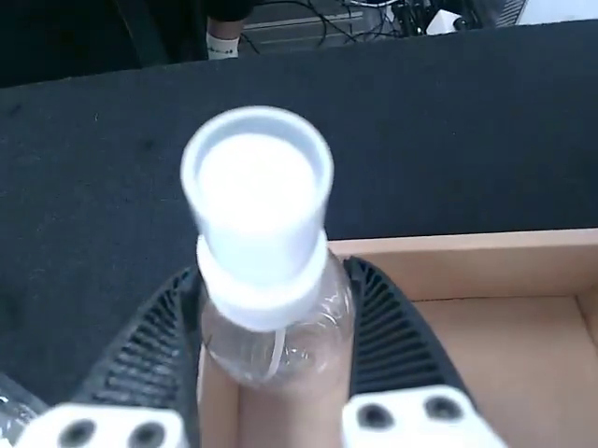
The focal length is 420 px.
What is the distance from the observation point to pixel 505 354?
0.569ft

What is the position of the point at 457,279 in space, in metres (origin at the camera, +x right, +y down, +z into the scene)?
(0.066, 0.024, 0.173)

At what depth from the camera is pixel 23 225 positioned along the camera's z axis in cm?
23.4

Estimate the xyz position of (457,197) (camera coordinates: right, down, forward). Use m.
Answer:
(0.082, -0.011, 0.213)

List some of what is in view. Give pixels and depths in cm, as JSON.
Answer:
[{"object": "cardboard box", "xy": [468, 246], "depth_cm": 15.6}]

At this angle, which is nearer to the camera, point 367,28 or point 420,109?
point 420,109

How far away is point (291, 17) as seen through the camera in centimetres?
140.3

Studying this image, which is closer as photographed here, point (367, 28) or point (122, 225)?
point (122, 225)

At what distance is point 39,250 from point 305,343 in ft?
0.593

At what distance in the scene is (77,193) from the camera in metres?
0.240

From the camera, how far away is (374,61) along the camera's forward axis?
0.260 meters

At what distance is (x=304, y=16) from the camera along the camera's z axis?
139.7 cm

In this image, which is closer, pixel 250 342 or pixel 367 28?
pixel 250 342

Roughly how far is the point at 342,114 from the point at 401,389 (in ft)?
0.613

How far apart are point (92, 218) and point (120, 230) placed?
18 mm

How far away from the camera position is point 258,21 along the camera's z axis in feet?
4.689

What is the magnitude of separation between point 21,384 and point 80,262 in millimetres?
61

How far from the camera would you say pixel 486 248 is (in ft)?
0.509
